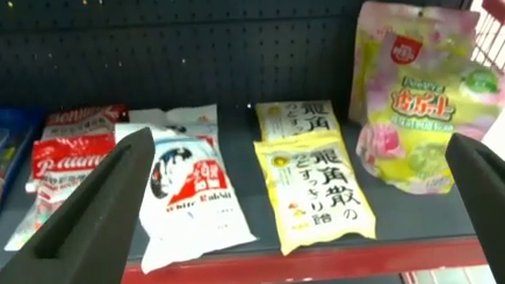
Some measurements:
> How wide is the snack bags near (310, 177), for grasping purposes in inches? No need to be exact.
4 inches.
